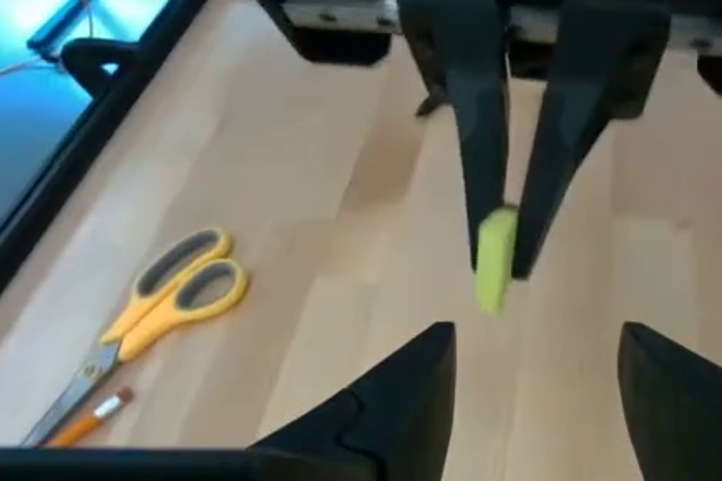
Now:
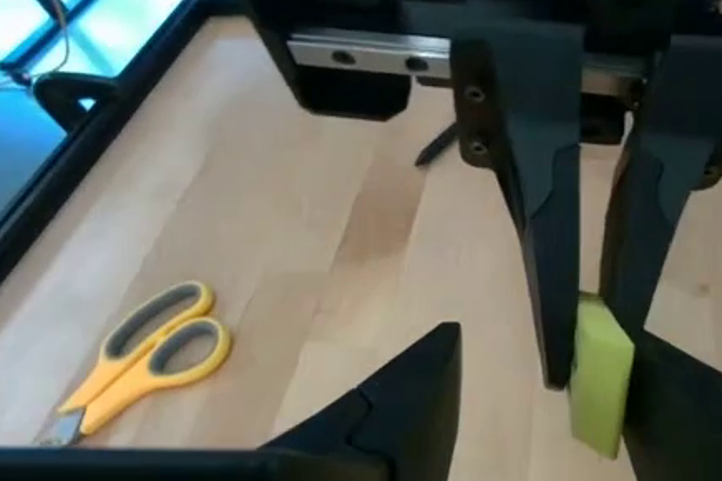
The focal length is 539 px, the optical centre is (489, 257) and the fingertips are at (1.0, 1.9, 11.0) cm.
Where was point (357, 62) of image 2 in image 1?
[338, 20]
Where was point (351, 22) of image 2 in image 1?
out of view
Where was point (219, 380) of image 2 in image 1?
[239, 313]
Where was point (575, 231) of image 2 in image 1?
[502, 157]
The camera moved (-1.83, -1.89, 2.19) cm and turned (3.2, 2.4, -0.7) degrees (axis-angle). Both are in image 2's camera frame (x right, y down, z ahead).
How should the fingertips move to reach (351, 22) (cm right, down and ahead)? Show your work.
In image 1: out of view, so can't triangulate
Depth by eye ≈ 14.1 cm
Right of the camera = (x - centre x) × depth / focal length = (351 - 489) × 14.1 / 539 = -3.6 cm
Down from the camera = (y - centre y) × depth / focal length = (22 - 257) × 14.1 / 539 = -6.1 cm
Offset = (right, down, depth) - fingertips = (-3.6, -6.1, 14.1) - (1.0, 1.9, 11.0) = (-4.6, -8.0, 3.1) cm
Between the fingers? no
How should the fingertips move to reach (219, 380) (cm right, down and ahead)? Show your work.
In image 1: (239, 313)
Lens distortion: small
Without the rotation = (239, 313) rotated by (-3.2, -2.4, 0.7) degrees = (208, 342)
Disparity in y = 342 - 380 = -38 px
Pixels from centre = 342 - 257 = 85 px
Depth = (focal length × move down - pixels from centre × move ahead) / disparity = (539 × (-1.89) - 85 × 2.19) / (-38) = (-1018.71 - 186.15) / (-38) = -1204.86 / (-38) = 31.7 cm
Right of the camera ≈ -15.9 cm
Down from the camera ≈ 7.4 cm
Offset = (right, down, depth) - fingertips = (-15.9, 7.4, 31.7) - (1.0, 1.9, 11.0) = (-16.9, 5.5, 20.7) cm
Between the fingers? no
